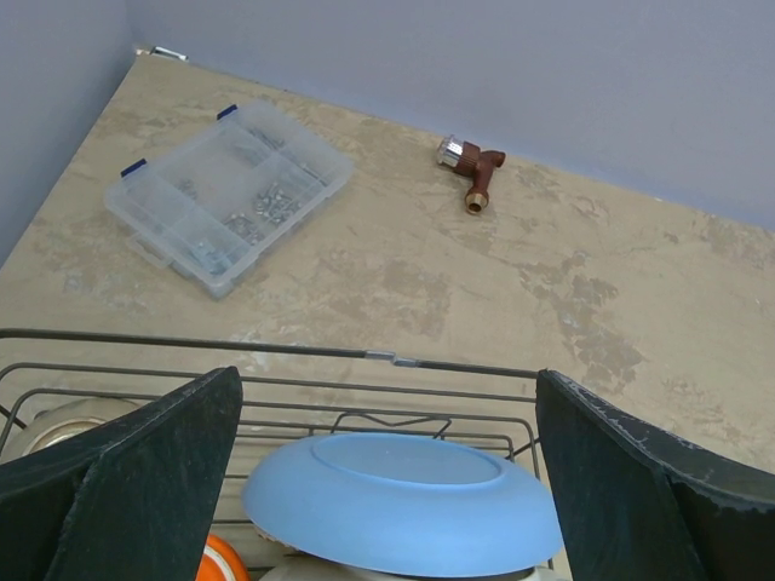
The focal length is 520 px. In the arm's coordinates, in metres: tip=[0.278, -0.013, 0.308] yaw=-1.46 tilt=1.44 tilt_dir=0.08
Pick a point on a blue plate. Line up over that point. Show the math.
Blue plate: pixel (403, 505)
Spot straight below the gripper: (322, 494)
Gap right in the image ≈ 0.039 m
Gap up in the image ≈ -0.006 m
Image right, in the arm's axes = (cos(yaw), sin(yaw)) = (cos(-1.46), sin(-1.46)) = (0.111, -0.994)
Image up, in the arm's axes = (-sin(yaw), cos(yaw)) = (0.994, 0.111)
Move = gap right · image right + gap up · image up = 0.039 · (0.111, -0.994) + (-0.006) · (0.994, 0.111) = (-0.002, -0.039) m
Goal = tip + move = (0.278, -0.013) + (-0.002, -0.039) = (0.276, -0.052) m
Distance to move = √((-0.002)² + (-0.039)²) = 0.039 m
Lined up before moving (within 0.02 m)? 0.039 ≥ 0.02, so no
